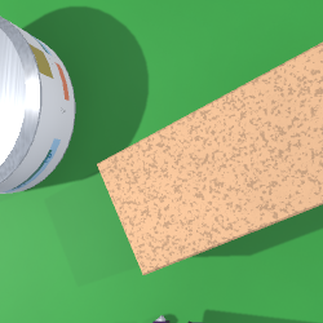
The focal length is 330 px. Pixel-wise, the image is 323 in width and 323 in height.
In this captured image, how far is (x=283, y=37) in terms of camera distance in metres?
0.14

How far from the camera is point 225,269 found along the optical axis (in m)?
0.14

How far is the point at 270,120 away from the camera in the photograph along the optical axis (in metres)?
0.11

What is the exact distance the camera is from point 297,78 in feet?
0.36

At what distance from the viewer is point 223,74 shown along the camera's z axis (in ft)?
0.48

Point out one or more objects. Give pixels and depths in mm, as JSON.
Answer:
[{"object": "box", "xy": [264, 153], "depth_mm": 111}]

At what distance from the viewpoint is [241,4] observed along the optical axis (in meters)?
0.15

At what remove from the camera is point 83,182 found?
0.17m

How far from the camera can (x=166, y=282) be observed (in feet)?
0.49
